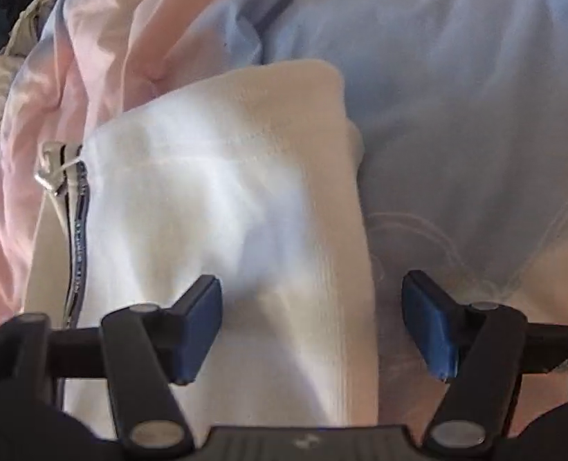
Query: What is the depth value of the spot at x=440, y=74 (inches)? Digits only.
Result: 6.7
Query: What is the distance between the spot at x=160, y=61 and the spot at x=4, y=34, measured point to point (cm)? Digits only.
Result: 125.7
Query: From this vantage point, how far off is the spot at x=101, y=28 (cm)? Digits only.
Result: 35.9
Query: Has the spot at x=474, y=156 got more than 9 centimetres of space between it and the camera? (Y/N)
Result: Y.
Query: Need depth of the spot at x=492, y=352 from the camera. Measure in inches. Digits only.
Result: 3.1
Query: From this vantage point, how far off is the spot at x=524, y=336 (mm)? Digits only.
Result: 83
